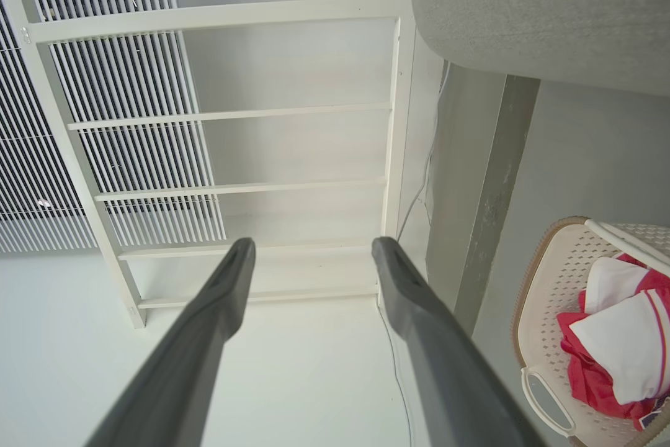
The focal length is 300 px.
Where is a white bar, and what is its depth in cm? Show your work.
Pixel: (372, 106)
Endpoints: (68, 125), (390, 105)
Size in the image = √((390 - 68)² + (125 - 105)²) = 323 px
Actual size ≈ 81.9 cm
Distance = focal length · actual size / size in the image = 300 · 81.9 / 323 = 76.1 cm
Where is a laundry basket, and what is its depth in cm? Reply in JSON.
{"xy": [582, 239], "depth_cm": 42.2}
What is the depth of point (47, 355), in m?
1.062
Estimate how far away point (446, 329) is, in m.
0.072
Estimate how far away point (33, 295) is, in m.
1.138
